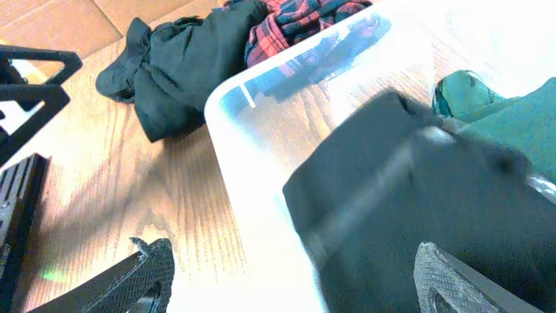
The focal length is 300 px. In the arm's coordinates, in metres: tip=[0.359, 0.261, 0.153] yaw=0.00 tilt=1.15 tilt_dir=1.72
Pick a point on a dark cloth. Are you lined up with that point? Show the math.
Dark cloth: pixel (393, 189)
Spot straight below the gripper: below the image
Error right in the image ≈ 0.037 m
Error up in the image ≈ 0.053 m
Image right, in the arm's axes = (cos(yaw), sin(yaw)) = (cos(0.00), sin(0.00)) = (1.000, 0.000)
Image up, in the arm's axes = (-sin(yaw), cos(yaw)) = (0.000, 1.000)
Move = error right × image right + error up × image up = 0.037 × (1.000, 0.000) + 0.053 × (0.000, 1.000) = (0.037, 0.053) m
New position = tip + move = (0.359, 0.261) + (0.037, 0.053) = (0.396, 0.314) m
Length of the move = √(0.037² + 0.053²) = 0.065 m
Lined up (within 0.02 m)? 0.065 ≥ 0.02, so no
